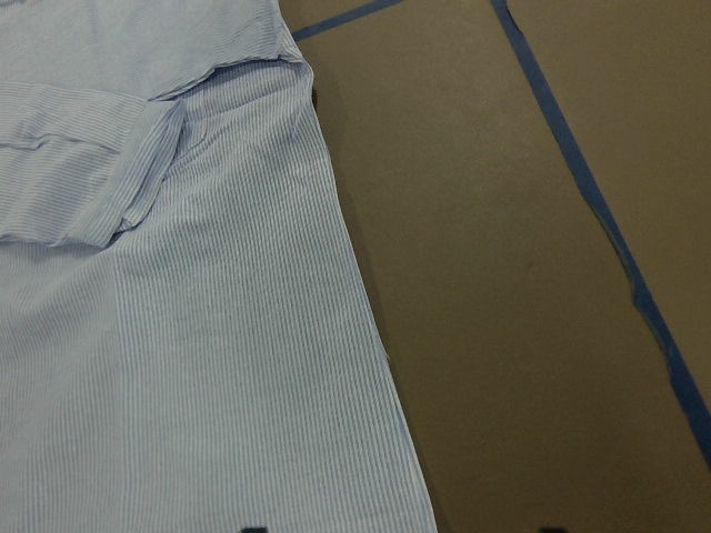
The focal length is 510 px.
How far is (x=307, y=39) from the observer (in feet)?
1.220

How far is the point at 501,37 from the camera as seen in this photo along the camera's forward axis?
0.330 metres

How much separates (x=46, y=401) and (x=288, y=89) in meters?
0.251

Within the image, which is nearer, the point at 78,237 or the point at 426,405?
the point at 426,405

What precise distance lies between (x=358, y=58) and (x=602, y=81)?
156mm

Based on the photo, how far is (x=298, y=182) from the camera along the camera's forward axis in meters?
0.327

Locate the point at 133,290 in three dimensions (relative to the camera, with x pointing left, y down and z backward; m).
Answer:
(0.139, 0.016, -0.320)

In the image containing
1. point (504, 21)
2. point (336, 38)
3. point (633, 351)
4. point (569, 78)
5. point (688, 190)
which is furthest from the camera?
point (336, 38)

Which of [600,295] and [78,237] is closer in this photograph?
[600,295]

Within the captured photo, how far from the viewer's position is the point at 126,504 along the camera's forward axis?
274mm

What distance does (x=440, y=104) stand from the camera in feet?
1.057

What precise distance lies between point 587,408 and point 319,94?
25.1cm

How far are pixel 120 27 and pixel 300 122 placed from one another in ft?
0.690

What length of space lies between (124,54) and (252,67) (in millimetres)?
119

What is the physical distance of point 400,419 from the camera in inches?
10.18

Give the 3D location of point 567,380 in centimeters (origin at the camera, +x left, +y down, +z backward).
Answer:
(-10.1, 5.6, -24.7)

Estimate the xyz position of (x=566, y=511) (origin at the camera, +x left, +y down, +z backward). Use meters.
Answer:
(-0.093, 0.110, -0.228)

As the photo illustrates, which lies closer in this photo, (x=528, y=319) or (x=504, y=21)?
(x=528, y=319)

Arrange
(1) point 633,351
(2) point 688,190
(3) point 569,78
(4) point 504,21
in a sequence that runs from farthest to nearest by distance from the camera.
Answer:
(4) point 504,21
(3) point 569,78
(2) point 688,190
(1) point 633,351

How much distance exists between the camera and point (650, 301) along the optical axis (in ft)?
0.823

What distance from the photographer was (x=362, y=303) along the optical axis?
0.285 metres

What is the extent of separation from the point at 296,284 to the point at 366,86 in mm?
144

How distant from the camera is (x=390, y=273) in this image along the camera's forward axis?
290 millimetres
